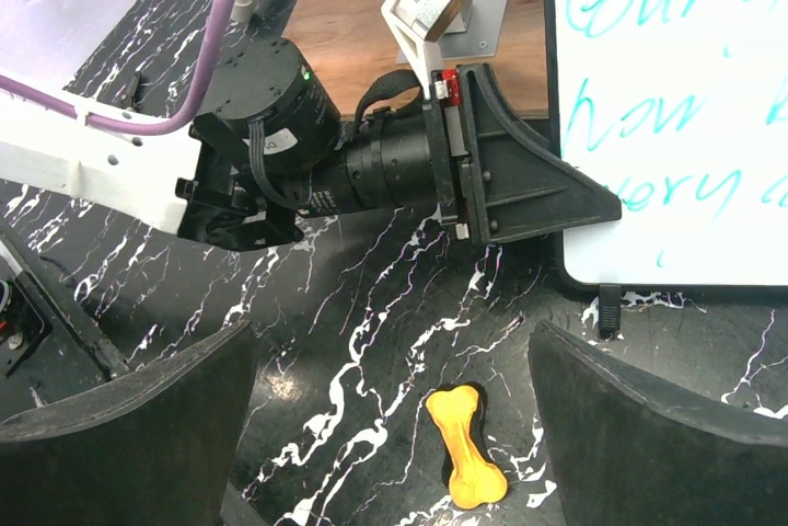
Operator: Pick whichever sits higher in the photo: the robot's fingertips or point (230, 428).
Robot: the robot's fingertips
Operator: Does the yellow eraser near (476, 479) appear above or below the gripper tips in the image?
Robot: below
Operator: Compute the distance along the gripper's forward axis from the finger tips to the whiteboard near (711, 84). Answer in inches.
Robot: 5.6 in
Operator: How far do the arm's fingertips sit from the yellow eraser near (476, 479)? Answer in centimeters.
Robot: 18.7 cm
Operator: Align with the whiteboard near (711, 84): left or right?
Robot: right
